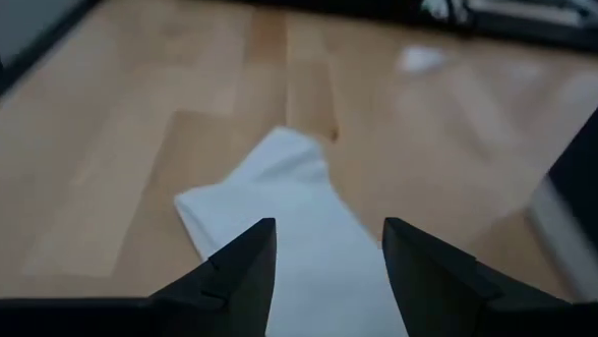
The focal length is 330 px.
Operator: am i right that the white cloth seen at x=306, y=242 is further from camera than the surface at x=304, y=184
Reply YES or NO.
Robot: NO
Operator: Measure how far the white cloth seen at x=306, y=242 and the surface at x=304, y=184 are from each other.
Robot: Estimated: 5.0 cm.
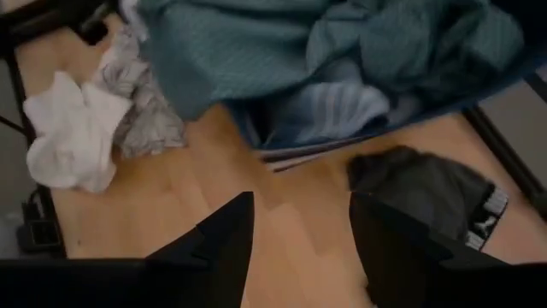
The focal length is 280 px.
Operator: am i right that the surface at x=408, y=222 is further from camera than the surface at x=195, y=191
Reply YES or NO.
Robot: NO
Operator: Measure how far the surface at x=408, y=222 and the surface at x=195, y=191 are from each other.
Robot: Estimated: 44.6 cm.
